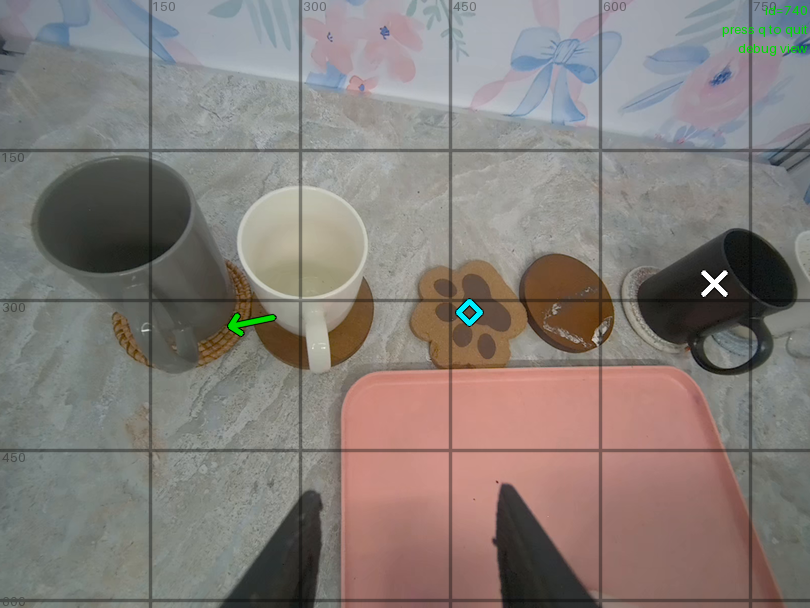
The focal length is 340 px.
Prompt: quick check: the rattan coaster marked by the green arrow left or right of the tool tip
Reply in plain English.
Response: That's left.

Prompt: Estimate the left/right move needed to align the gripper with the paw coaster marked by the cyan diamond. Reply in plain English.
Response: 66 mm to the right to line up with the paw coaster marked by the cyan diamond.

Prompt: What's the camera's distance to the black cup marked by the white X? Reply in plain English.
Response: Approximately 325 mm.

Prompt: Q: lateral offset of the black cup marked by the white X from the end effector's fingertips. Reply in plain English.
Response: Approximately 296 mm to the right.

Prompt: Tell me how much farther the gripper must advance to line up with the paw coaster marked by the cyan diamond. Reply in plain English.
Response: 240 mm more.

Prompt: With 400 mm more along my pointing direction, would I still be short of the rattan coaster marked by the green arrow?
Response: no

